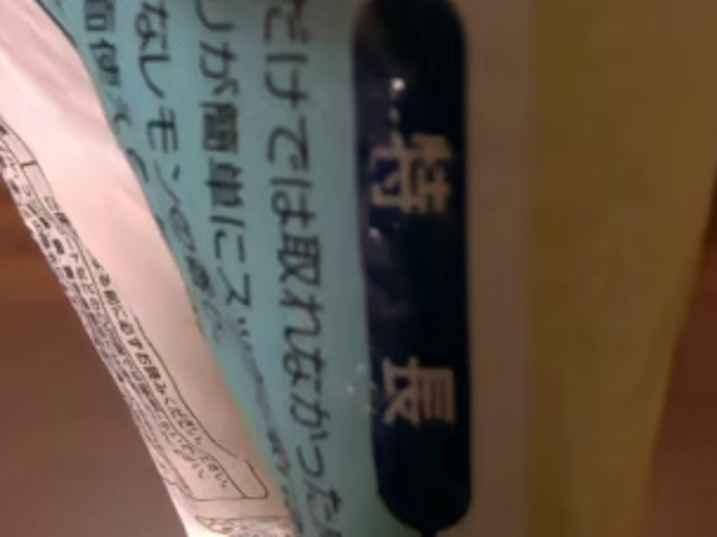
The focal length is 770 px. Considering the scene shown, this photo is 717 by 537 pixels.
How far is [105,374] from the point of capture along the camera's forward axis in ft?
0.840

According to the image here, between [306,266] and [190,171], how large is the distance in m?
0.013

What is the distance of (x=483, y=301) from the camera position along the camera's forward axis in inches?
2.40

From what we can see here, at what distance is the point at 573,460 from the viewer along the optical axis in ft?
0.218

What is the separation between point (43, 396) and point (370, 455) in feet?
0.721

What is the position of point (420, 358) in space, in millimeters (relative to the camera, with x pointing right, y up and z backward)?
(5, -7, -62)

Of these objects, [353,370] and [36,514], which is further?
[36,514]

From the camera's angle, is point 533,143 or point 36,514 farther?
point 36,514

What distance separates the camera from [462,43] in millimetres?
56

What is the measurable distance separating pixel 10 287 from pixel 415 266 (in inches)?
9.18

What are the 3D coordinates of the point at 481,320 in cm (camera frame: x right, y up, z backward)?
(1.0, -0.4, -6.1)

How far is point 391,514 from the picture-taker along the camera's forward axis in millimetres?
65

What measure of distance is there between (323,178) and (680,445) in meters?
0.224

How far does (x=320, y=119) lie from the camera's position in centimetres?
5.9

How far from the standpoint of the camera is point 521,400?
0.064 metres

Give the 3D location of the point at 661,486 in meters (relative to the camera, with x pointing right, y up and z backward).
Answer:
(0.099, -0.071, -0.245)

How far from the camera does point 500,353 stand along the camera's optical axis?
0.062m

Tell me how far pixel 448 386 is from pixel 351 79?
25mm

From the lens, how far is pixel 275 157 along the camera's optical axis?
0.061 m
